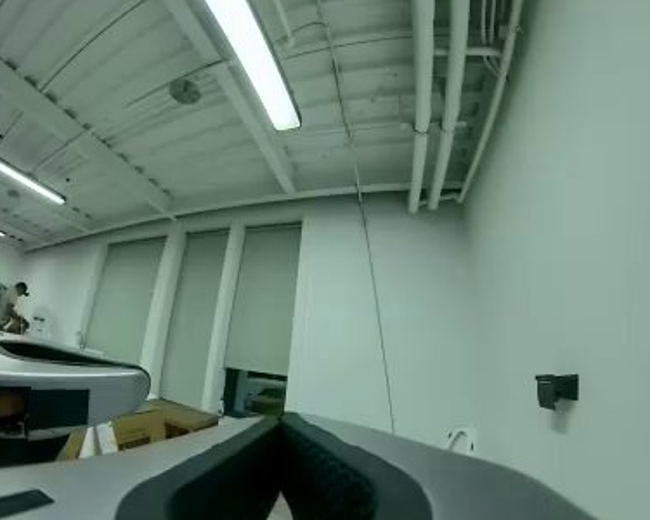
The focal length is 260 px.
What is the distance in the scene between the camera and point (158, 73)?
1.52 meters

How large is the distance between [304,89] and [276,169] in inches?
30.97

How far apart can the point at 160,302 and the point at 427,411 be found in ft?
10.12

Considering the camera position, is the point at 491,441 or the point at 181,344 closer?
the point at 491,441

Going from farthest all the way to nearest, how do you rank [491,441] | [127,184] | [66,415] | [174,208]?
[174,208] → [127,184] → [491,441] → [66,415]

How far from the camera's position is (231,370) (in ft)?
8.57

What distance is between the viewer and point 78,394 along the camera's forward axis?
0.09 m

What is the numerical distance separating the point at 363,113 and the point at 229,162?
1390 mm

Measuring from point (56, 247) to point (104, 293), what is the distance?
7.576 ft

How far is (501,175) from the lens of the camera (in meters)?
1.58

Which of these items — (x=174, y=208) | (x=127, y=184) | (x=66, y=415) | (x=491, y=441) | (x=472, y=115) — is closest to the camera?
(x=66, y=415)

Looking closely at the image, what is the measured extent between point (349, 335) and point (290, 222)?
1.46 meters

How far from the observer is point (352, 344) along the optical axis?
7.241ft

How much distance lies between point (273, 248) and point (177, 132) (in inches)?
61.98

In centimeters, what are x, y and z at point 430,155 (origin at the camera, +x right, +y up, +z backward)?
(93.0, 91.6, -220.5)

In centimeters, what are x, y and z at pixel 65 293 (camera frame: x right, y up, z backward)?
(-439.6, -48.5, -316.7)

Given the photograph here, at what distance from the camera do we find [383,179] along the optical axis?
2.60 meters

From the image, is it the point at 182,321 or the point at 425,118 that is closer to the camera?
the point at 425,118

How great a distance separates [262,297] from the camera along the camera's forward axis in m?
2.77

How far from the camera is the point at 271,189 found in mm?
2863

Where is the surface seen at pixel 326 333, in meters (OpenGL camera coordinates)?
(0.024, -0.658, -2.295)

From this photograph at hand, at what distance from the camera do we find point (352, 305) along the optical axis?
2.34 m

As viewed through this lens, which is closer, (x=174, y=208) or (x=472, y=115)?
(x=472, y=115)
